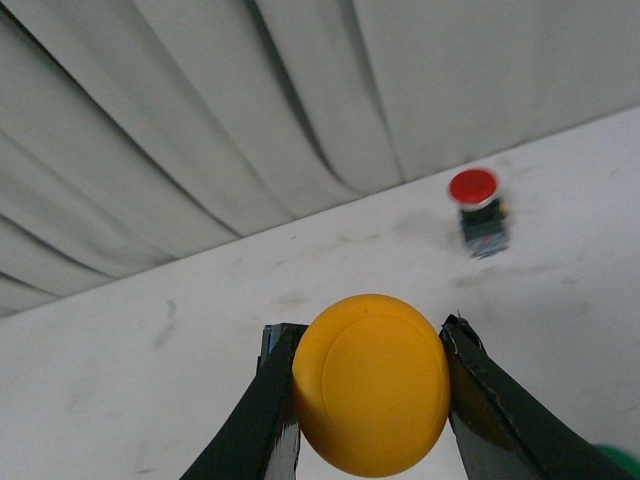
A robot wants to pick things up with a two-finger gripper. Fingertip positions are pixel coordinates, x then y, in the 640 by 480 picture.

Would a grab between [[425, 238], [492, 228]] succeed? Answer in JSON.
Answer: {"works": false, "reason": "slips"}

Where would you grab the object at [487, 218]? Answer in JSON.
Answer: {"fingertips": [[442, 216], [515, 199]]}

